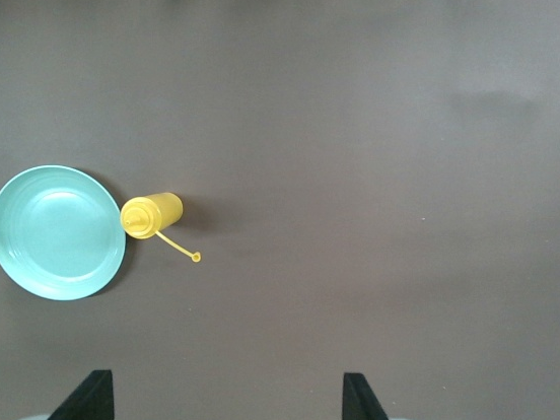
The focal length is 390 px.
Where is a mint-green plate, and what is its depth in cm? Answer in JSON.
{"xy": [57, 233], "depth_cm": 58.6}
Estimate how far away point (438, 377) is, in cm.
62.8
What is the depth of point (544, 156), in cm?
56.6
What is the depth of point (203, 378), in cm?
63.0
